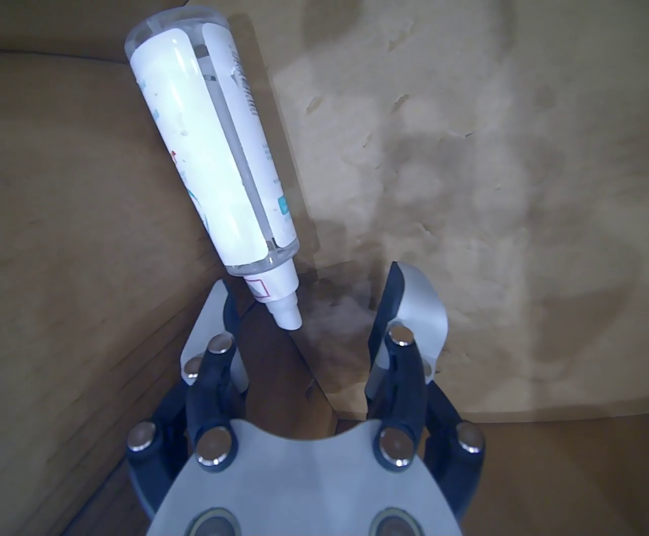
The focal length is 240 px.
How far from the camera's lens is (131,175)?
3.90 inches

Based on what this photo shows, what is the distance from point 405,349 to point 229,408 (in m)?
0.056

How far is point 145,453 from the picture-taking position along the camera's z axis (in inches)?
2.55

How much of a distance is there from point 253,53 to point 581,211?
152 millimetres

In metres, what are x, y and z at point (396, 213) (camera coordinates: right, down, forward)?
(0.037, -0.025, 0.116)

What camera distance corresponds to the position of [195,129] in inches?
3.36

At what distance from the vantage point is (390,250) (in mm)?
127

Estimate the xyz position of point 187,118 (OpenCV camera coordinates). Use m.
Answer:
(-0.046, -0.053, 0.084)

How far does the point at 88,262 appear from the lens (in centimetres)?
8.3

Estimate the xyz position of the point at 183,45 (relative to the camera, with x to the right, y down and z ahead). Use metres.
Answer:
(-0.044, -0.074, 0.075)

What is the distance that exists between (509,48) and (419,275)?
86 millimetres

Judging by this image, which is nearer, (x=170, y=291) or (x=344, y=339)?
(x=170, y=291)

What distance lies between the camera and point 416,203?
0.364ft

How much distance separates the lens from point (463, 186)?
101mm

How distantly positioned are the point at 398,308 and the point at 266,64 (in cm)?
11.3

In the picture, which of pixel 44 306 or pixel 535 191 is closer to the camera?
pixel 44 306

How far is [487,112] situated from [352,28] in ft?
0.194

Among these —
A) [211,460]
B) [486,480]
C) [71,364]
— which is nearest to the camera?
[211,460]

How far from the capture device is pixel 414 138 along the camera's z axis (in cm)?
9.8

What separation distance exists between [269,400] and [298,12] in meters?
0.191

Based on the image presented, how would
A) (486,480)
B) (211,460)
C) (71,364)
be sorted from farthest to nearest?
(486,480), (71,364), (211,460)

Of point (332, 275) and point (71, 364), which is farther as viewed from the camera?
point (332, 275)

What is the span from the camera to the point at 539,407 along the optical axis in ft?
0.488
